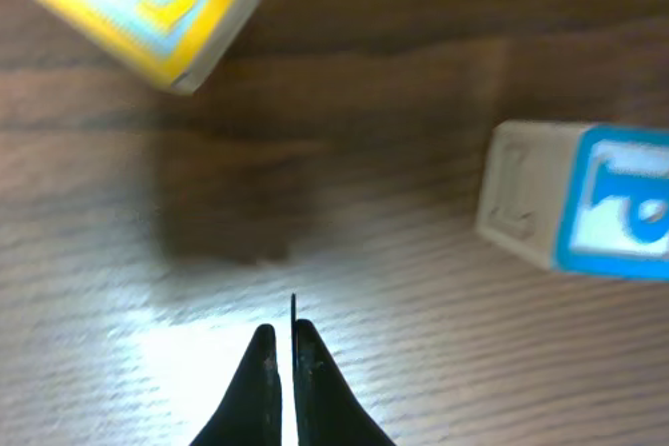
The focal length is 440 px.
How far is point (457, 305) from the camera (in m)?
0.123
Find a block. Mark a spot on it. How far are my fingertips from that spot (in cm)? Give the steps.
Where the fingertips would meet: pixel (272, 363), depth ~ 9.5 cm
Block: pixel (593, 194), depth ~ 8.4 cm
Forward = object depth - fingertip depth = 8.4 - 9.5 = -1.1 cm
Right of the fingertips ~ 6.3 cm
Down from the fingertips ~ -3.7 cm
Straight-line distance = sqrt(forward**2 + right**2 + down**2) = sqrt((-1.1)**2 + 6.3**2 + (-3.7)**2) = 7.4 cm
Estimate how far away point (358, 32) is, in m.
0.108
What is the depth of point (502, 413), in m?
0.130
